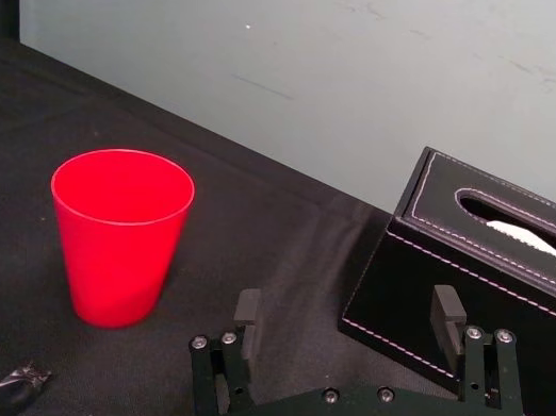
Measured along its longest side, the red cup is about 94 mm.
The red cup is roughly 56 mm across.
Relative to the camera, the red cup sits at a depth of 181 mm.
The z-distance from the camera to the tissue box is 219 mm.
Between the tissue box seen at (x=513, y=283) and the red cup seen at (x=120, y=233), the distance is 194 mm.
